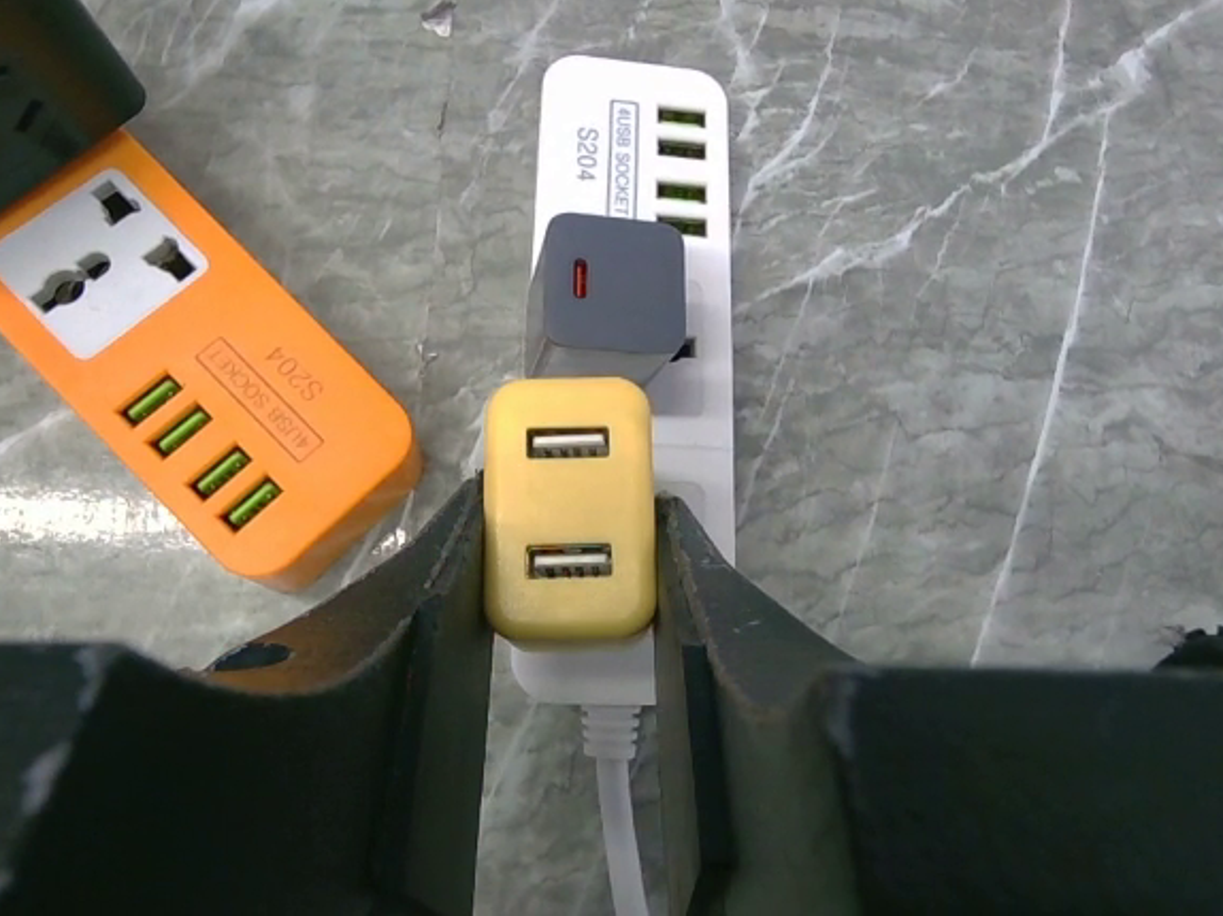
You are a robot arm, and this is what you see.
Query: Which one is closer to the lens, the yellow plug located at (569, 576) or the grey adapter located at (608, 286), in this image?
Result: The yellow plug.
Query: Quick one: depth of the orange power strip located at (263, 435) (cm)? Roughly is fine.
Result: Approx. 18 centimeters.
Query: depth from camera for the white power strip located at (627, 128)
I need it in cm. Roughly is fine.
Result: Approx. 21 centimeters.
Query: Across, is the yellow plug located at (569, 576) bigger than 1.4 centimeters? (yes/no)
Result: Yes.
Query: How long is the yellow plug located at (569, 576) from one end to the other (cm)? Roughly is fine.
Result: Approx. 4 centimeters.
